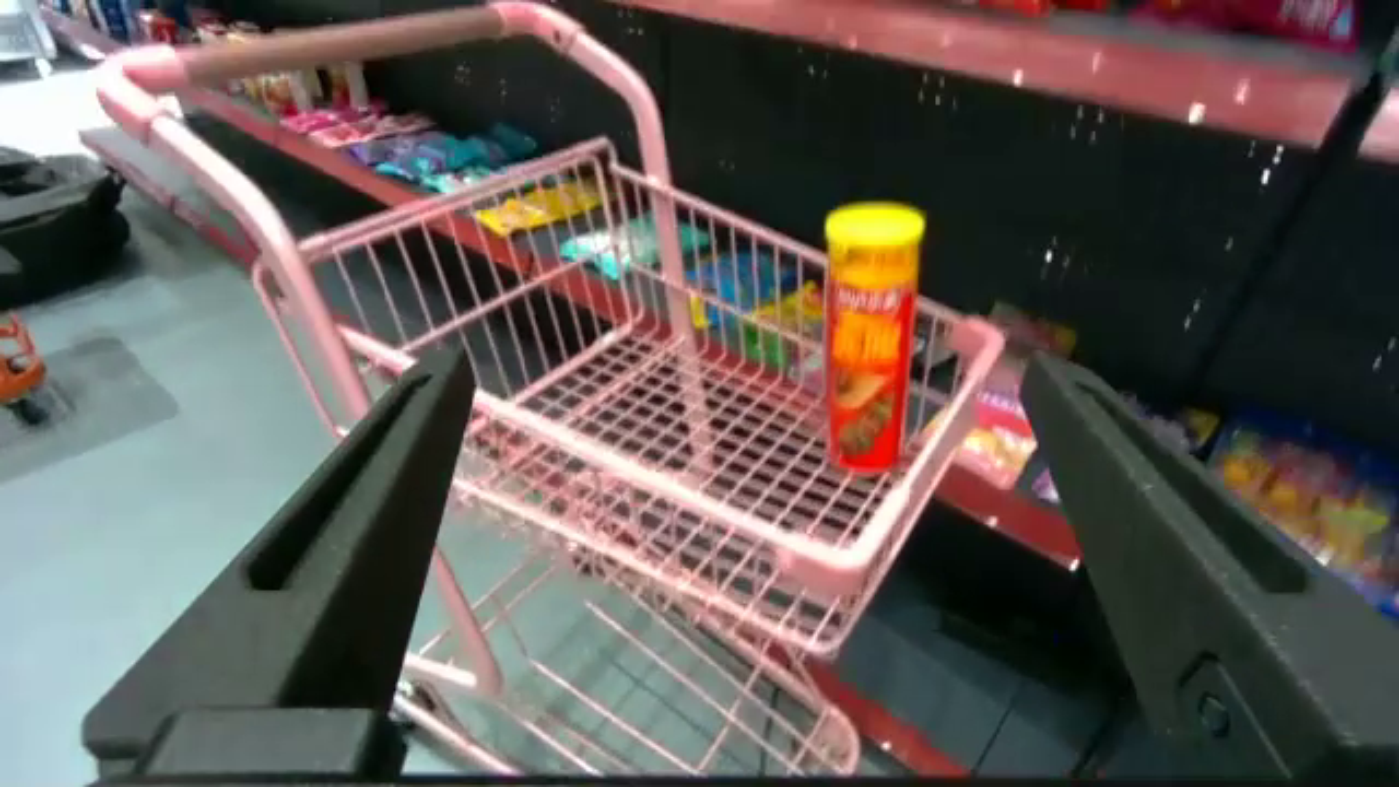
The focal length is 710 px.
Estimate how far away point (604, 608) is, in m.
1.126
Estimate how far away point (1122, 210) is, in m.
0.807
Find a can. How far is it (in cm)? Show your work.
Pixel: (868, 339)
Opposite edges: (827, 337), (912, 337)
Apparent size = 912 - 827 = 85 px
Real size: about 6.1 cm
Depth = focal length * real size / apparent size = 710 * 6.1 / 85 = 51.0 cm
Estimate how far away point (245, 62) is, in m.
0.494
